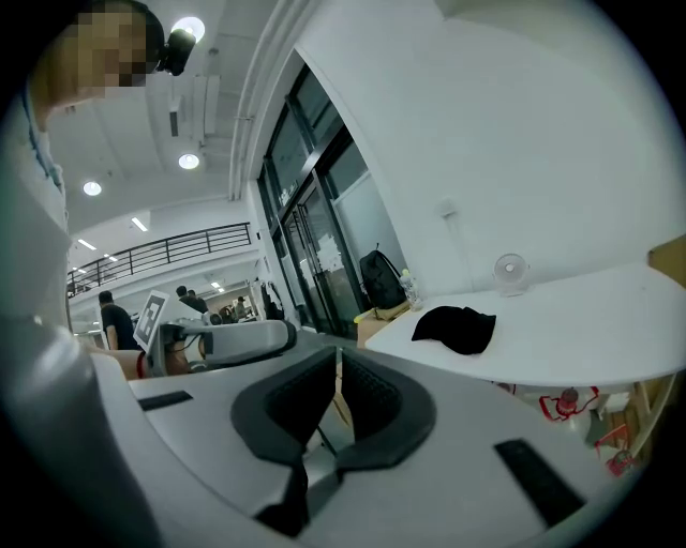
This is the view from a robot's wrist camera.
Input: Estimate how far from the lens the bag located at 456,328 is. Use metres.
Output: 0.461
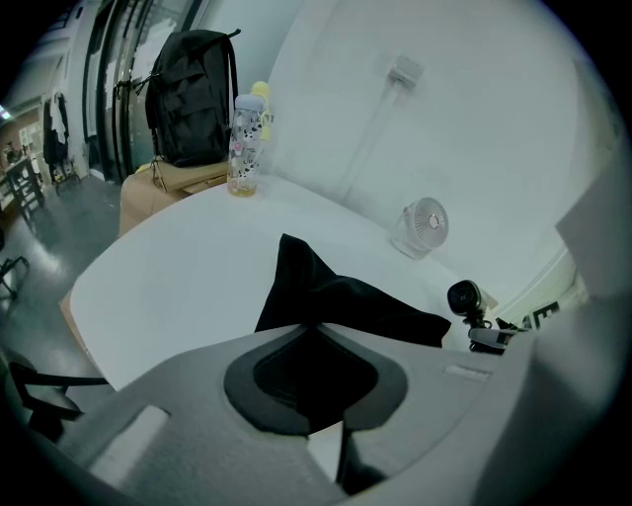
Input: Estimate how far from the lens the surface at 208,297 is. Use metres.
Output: 0.150
